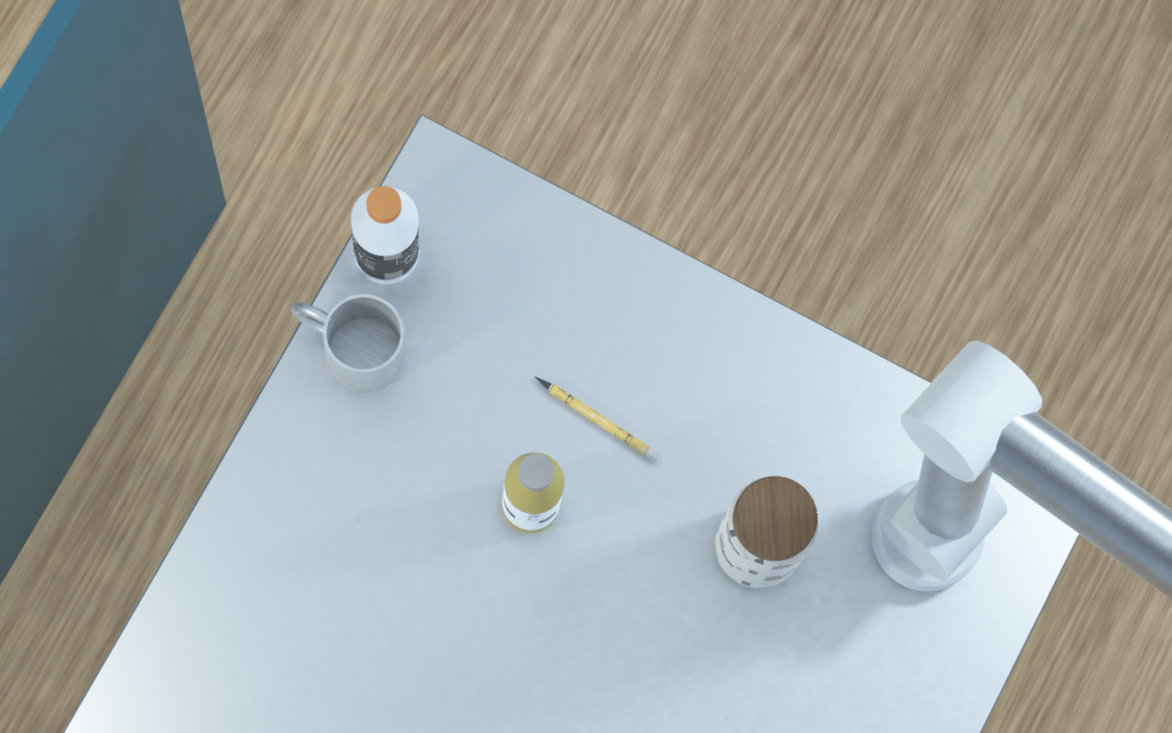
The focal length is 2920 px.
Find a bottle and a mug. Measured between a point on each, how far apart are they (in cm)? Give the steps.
Bottle: at (385, 235), depth ≈ 253.0 cm
Mug: at (359, 340), depth ≈ 263.4 cm
Offset in the image plane ≈ 9.6 cm
Depth offset = 263.4 − 253.0 = 10.4 cm
Straight-line distance = √(offset in the image plane² + depth offset²) = √(9.6² + 10.4²) = 14.2 cm
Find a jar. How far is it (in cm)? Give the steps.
Location: (766, 531)
Opposite edges: (727, 508), (804, 554)
Span in the image = √((804 − 727)² + (554 − 508)²) = 90 px
True span ≈ 7.6 cm
Distance = focal length × true span ÷ span in the image = 2920 × 7.6 ÷ 90 = 246.6 cm
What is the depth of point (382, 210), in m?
2.503
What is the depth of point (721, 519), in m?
2.616
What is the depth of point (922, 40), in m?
3.535
